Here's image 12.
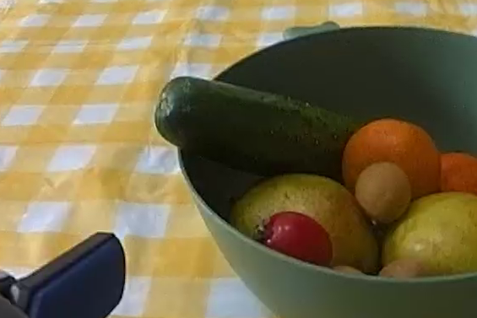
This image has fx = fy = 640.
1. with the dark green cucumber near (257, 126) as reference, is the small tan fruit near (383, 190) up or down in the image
down
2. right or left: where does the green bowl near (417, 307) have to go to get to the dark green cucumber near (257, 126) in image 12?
left
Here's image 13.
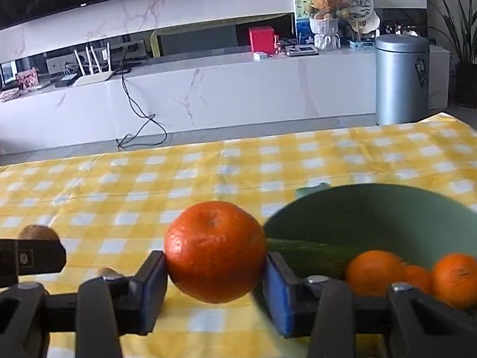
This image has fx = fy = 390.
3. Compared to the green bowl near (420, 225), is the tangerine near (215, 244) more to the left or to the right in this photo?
left
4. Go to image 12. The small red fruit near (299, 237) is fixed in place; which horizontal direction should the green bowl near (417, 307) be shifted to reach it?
left
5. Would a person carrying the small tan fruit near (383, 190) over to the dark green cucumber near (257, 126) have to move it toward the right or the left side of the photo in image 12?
left
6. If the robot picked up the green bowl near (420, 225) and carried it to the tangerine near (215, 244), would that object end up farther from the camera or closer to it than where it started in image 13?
closer
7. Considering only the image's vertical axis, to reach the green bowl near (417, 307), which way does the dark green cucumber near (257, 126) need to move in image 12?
down
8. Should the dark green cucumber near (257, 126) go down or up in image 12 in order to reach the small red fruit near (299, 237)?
down
